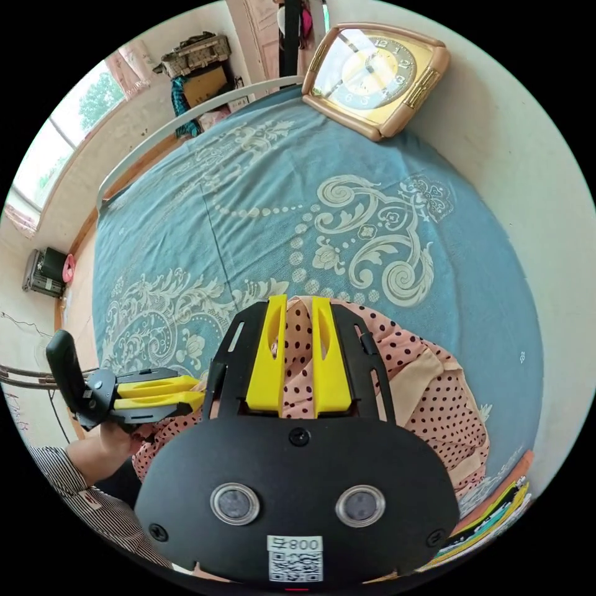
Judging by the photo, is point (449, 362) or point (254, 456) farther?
point (449, 362)

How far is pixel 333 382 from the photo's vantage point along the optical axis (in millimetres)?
67

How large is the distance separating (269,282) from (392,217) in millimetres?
187

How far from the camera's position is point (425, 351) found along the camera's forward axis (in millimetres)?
147

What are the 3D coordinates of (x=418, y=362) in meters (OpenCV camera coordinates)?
(0.121, 0.059, 0.148)

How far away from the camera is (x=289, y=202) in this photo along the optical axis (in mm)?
221

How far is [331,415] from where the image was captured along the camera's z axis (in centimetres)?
5.9

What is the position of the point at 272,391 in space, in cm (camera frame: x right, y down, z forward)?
(-1.1, 3.4, 6.3)

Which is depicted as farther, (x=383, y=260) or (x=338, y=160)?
(x=338, y=160)

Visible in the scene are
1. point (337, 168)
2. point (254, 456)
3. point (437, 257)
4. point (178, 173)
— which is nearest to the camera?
point (254, 456)

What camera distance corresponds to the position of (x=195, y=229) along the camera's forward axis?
22.9 centimetres

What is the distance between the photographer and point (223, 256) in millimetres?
215

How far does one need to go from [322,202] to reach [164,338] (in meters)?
0.29

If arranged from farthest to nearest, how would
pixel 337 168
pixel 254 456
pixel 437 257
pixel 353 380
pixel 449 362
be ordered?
pixel 337 168 > pixel 437 257 > pixel 449 362 > pixel 353 380 > pixel 254 456

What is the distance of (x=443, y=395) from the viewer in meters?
0.15

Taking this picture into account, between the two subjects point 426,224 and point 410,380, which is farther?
point 426,224

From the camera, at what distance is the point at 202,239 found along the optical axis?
22.4cm

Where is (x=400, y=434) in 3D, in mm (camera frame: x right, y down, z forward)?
(34, 44, 43)

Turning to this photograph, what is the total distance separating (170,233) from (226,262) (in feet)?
0.47

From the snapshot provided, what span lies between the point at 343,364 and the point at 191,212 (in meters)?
0.32

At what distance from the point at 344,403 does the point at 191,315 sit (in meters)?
0.22

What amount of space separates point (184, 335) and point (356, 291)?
0.741 feet

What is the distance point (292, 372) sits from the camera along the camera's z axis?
17.3 centimetres
